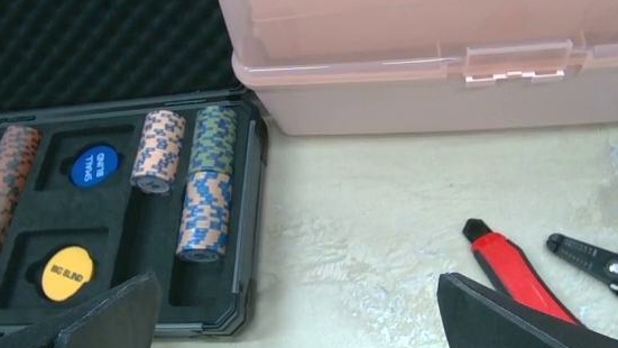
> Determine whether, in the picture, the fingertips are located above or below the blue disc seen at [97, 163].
below
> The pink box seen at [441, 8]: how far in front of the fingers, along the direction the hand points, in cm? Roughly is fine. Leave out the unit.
23
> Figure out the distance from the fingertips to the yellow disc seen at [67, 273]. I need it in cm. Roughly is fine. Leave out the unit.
35
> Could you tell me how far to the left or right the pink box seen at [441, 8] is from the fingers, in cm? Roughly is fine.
10 right
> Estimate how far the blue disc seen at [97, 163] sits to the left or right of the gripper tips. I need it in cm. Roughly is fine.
20 left
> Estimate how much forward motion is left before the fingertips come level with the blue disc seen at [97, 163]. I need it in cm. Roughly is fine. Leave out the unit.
27
